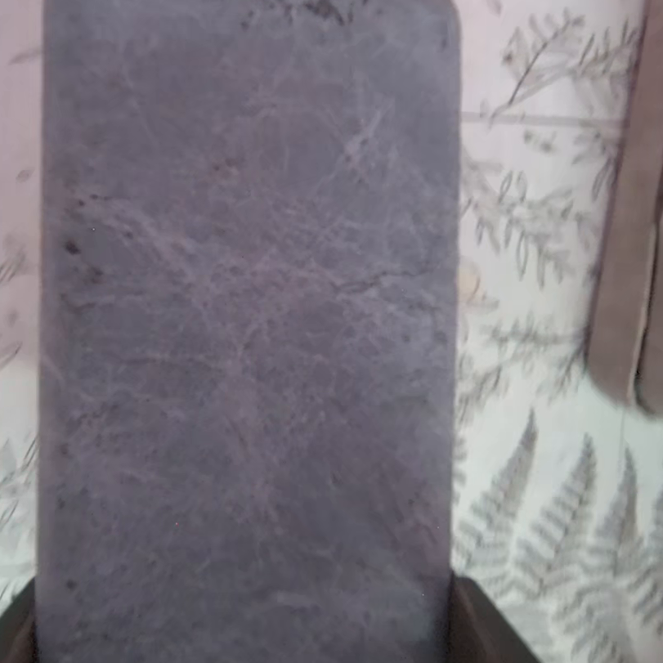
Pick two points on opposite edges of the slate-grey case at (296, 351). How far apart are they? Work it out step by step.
Real size ~ 6.2 cm
Endpoints: (40, 348), (454, 353)
Size in pixels = sqrt((454 - 40)**2 + (353 - 348)**2) = 414 px
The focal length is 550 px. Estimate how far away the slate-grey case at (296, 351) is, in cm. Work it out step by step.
Distance = focal length * real size / size in pixels = 550 * 6.2 / 414 = 8.2 cm
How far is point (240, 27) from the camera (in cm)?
8.0
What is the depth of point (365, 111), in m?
0.084
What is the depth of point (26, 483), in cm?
13.9
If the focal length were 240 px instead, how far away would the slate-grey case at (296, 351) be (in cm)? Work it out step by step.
Distance = focal length * real size / size in pixels = 240 * 6.2 / 414 = 3.6 cm
